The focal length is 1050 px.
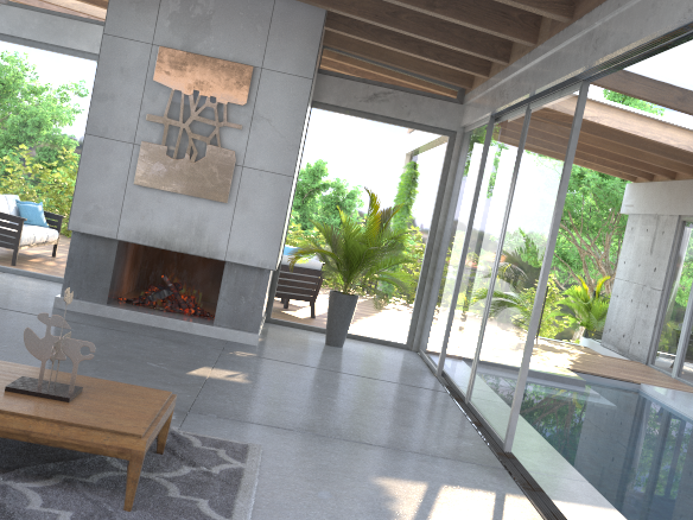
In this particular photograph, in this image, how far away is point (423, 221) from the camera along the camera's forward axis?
1265cm

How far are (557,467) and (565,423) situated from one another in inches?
98.1

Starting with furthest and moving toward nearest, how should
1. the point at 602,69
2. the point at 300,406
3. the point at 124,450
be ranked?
the point at 300,406 > the point at 602,69 > the point at 124,450

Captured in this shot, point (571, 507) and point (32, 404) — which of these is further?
point (571, 507)

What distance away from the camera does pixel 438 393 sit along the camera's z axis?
9.73 meters

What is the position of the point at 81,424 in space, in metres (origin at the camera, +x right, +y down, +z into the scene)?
(-1.15, 0.72, 4.61)

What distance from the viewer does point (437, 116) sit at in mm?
12520

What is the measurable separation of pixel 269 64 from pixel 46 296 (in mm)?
3369

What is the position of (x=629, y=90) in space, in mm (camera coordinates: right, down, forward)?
(3059, -1827, 11304)

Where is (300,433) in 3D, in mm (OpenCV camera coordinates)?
(-298, 1140, 6884)

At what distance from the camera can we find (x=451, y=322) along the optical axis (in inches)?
426

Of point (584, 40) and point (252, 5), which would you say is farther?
point (252, 5)

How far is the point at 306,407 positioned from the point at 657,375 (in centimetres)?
904

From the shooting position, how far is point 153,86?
10.3 meters

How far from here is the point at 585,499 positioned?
21.6 feet

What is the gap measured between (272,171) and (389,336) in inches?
125

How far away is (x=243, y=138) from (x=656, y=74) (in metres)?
4.10

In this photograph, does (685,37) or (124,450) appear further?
(685,37)

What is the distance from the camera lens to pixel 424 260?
41.4ft

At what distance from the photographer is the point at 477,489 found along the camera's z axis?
6.28 meters

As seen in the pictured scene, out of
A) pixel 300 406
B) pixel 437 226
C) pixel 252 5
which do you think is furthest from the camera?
pixel 437 226

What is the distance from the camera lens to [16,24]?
12.3 metres

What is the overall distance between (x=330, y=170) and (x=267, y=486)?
743 centimetres
